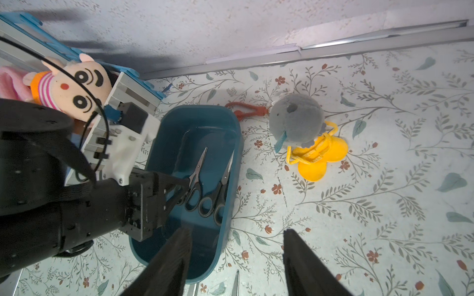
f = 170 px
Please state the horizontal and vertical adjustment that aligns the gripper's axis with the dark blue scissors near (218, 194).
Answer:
Left: 1.3 in / down: 4.9 in.
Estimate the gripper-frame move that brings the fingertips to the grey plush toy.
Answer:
Right: 3.2 in / up: 1.0 in / forward: 6.1 in.
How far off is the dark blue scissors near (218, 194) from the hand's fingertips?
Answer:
8.4 in.
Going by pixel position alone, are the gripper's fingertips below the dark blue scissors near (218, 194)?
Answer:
Yes.
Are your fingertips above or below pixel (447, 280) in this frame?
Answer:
Above.
